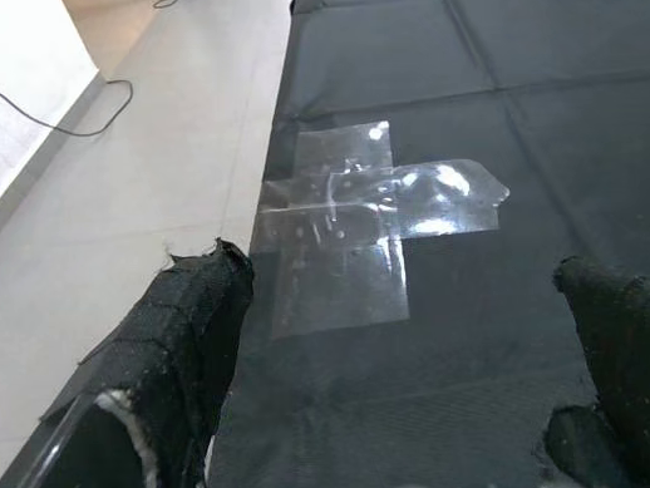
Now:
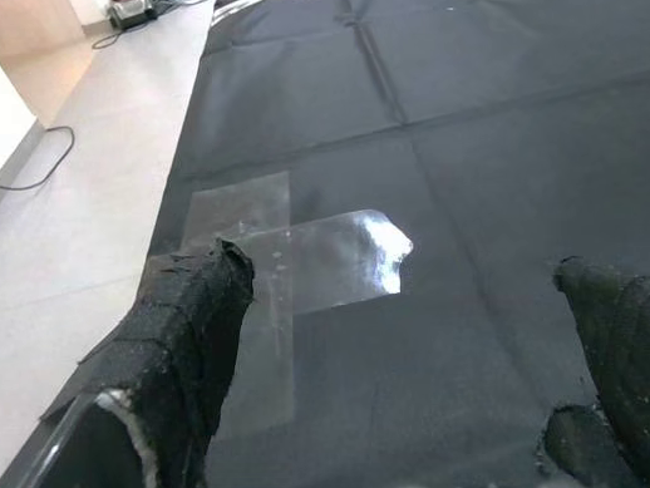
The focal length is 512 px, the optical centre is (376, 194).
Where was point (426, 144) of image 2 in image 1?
[518, 107]
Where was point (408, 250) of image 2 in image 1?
[505, 195]
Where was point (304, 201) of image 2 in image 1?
[404, 147]
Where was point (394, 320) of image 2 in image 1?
[494, 251]
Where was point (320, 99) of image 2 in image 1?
[413, 60]
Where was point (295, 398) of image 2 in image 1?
[408, 304]
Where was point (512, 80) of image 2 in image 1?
[600, 57]
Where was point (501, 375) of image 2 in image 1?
hidden
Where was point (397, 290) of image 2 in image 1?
[495, 227]
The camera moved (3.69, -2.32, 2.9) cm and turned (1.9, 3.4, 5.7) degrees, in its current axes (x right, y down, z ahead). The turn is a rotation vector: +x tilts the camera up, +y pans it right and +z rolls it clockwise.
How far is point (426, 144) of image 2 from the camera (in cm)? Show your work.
Match in image 1: (518, 107)
Lens distortion: small
Corrected for the turn = (518, 107) rotated by (-1.9, -3.4, -5.7) degrees = (477, 114)
Shift in x = 477 − 426 = 51 px
Pixels from centre = 477 − 376 = 101 px
Depth = (focal length × move right − pixels from centre × move ahead) ÷ shift = (512 × 3.69 − 101 × 2.9) ÷ 51 = (1889.28 − 292.9) ÷ 51 = 1596.38 ÷ 51 = 31.3 cm
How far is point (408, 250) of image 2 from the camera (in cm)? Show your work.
Match in image 1: (505, 195)
Lens distortion: small
Corrected for the turn = (505, 195) rotated by (-1.9, -3.4, -5.7) degrees = (474, 201)
Shift in x = 474 − 408 = 66 px
Pixels from centre = 474 − 376 = 98 px
Depth = (focal length × move right − pixels from centre × move ahead) ÷ shift = (512 × 3.69 − 98 × 2.9) ÷ 66 = (1889.28 − 284.2) ÷ 66 = 1605.08 ÷ 66 = 24.3 cm
